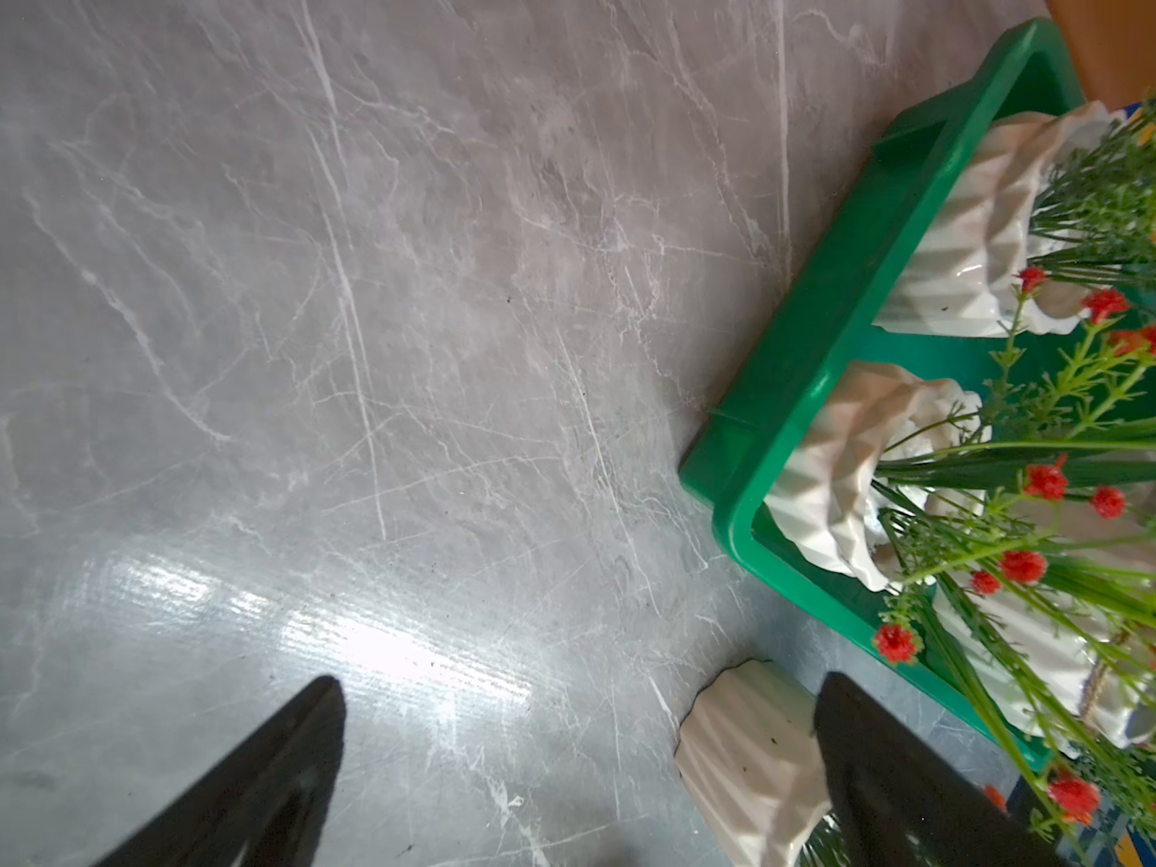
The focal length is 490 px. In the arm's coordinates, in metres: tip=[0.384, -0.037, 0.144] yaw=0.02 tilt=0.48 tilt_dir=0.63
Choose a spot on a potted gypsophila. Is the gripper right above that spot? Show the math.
Potted gypsophila: at (1126, 597)
Going straight down, the gripper lands at: (468, 491)
Offset right in the image ≈ 0.149 m
Offset up in the image ≈ -0.001 m
Image right, in the arm's axes = (cos(yaw), sin(yaw)) = (cos(0.02), sin(0.02)) = (1.000, 0.020)
Image up, in the arm's axes = (-sin(yaw), cos(yaw)) = (-0.020, 1.000)
Move = offset right · image right + offset up · image up = 0.149 · (1.000, 0.020) + (-0.001) · (-0.020, 1.000) = (0.149, 0.002) m
New position = tip + move = (0.384, -0.037) + (0.149, 0.002) = (0.533, -0.035) m
Distance to move = √(0.149² + 0.002²) = 0.149 m
Lined up (within 0.02 m)? 0.149 ≥ 0.02, so no
